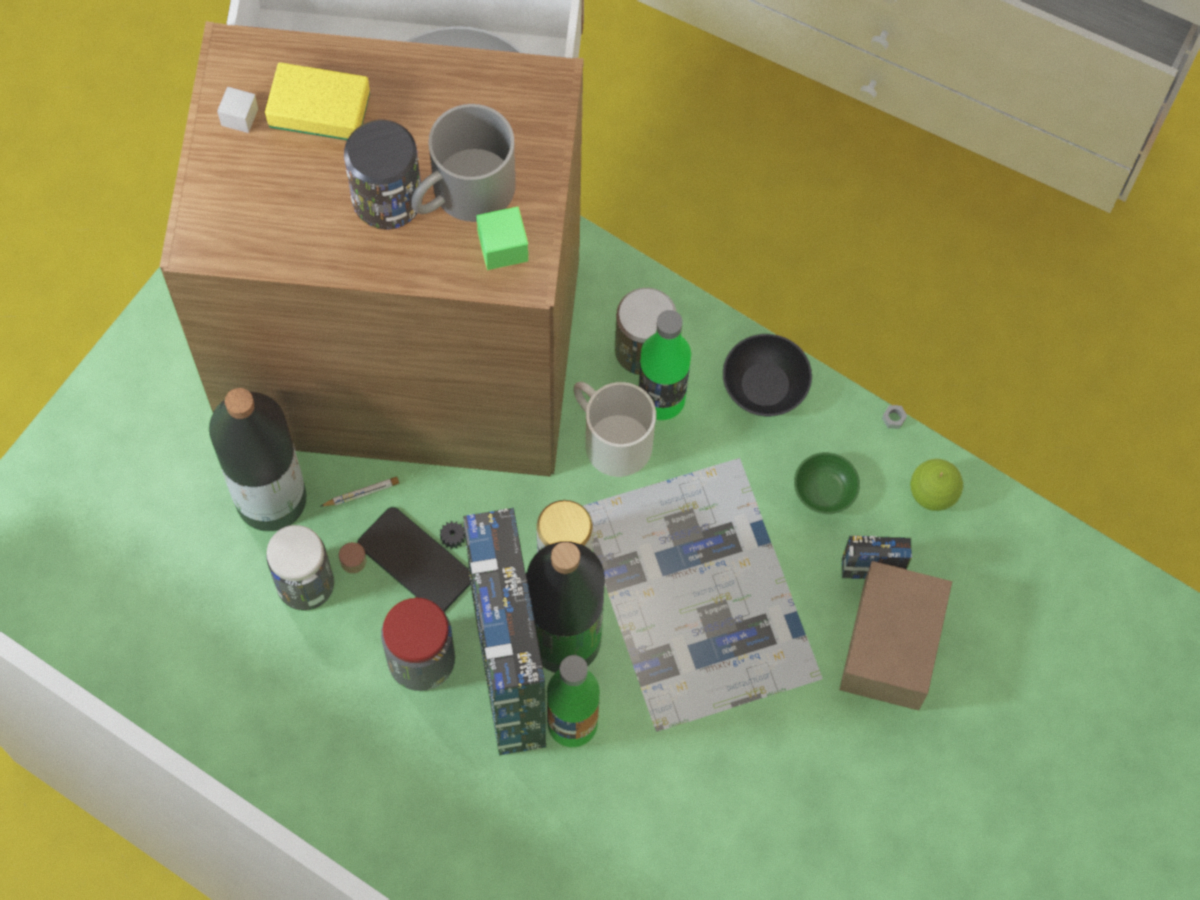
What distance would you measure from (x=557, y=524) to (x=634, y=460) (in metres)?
0.162

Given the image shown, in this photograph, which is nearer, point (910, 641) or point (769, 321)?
point (910, 641)

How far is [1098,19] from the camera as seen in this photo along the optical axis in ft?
11.560

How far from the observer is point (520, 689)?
99.49 inches

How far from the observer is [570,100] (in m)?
2.537

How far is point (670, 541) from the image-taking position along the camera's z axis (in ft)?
9.444

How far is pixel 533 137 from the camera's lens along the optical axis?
2.520 meters

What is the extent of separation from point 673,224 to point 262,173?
1503mm

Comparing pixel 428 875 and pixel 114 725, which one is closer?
pixel 114 725

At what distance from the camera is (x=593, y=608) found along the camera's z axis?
261.6 cm

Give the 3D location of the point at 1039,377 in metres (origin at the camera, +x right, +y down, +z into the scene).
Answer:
(0.713, -0.118, 3.832)

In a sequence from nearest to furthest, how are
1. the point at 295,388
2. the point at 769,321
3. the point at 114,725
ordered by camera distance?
the point at 114,725, the point at 295,388, the point at 769,321

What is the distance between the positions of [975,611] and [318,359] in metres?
0.851

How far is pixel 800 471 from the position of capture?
9.495ft

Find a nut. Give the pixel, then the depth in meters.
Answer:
[894, 423], 2.925 meters

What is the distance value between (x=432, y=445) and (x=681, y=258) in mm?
1147

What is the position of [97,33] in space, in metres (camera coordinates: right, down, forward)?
(-0.858, -0.711, 4.035)

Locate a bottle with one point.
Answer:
[573, 703]

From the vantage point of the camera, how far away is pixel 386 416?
2774mm
